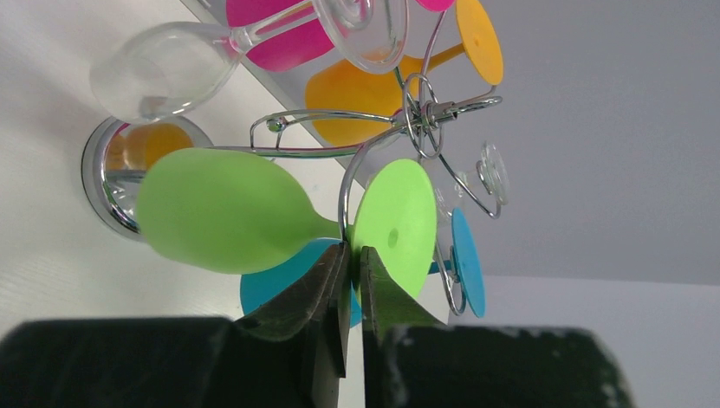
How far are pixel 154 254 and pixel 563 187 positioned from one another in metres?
0.648

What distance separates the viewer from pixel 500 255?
3.219ft

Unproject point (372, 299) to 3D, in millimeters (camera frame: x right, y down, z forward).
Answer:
(3, 22, 88)

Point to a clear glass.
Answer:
[164, 75]

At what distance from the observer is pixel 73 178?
1.164 feet

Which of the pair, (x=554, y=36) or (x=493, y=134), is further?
(x=493, y=134)

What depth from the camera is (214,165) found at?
0.188m

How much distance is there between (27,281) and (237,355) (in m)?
0.397

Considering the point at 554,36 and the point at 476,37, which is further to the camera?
the point at 554,36

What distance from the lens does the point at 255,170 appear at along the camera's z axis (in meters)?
0.191

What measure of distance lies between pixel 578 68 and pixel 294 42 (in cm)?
36.3

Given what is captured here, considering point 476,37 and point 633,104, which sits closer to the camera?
point 476,37

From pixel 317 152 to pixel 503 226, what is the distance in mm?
636

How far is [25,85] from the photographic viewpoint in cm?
33.2

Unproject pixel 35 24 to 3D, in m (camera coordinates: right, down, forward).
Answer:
(-0.290, -0.160, 0.342)

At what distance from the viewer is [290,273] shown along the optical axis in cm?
28.3

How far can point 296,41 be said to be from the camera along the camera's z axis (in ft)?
0.910

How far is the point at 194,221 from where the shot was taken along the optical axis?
0.586 ft
